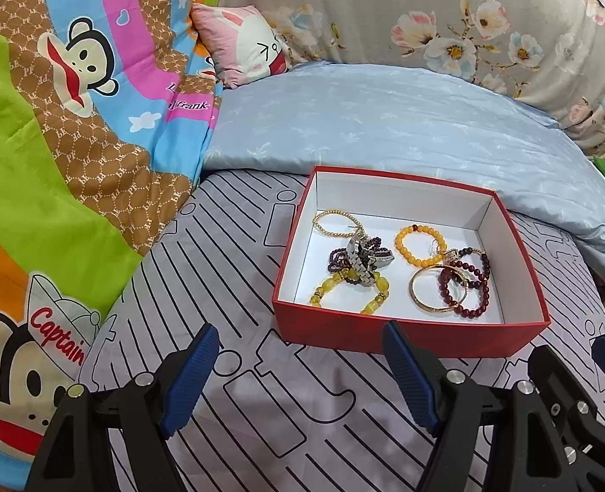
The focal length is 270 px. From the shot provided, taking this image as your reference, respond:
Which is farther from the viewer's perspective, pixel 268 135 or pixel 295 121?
pixel 295 121

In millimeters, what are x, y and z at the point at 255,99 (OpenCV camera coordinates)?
(-117, -374, 594)

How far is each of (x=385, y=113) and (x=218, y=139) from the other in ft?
1.15

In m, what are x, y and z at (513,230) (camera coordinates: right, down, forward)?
(0.224, -0.018, 0.215)

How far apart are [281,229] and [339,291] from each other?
0.354 ft

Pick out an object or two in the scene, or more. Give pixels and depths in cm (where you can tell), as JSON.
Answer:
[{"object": "thin gold bead bracelet", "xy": [335, 223]}, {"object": "pale blue duvet", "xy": [384, 119], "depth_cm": 47.5}, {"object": "gold bangle", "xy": [437, 290]}, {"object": "chunky yellow bead bracelet", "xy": [351, 292]}, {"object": "small pink pillow", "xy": [242, 43], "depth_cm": 65.5}, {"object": "orange bead bracelet", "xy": [420, 245]}]

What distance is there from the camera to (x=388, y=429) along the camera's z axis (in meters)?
0.16

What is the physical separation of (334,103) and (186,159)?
0.36 metres

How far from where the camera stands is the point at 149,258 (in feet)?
0.95

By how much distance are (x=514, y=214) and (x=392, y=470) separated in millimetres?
394

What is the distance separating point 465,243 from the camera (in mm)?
286

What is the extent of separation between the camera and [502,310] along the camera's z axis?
0.708ft

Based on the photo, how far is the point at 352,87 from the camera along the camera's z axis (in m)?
0.66

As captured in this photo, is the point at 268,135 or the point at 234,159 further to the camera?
the point at 268,135

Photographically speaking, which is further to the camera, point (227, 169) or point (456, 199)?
point (227, 169)

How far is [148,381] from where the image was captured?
0.216 feet

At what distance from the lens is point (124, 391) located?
0.06 m

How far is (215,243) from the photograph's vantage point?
303 millimetres
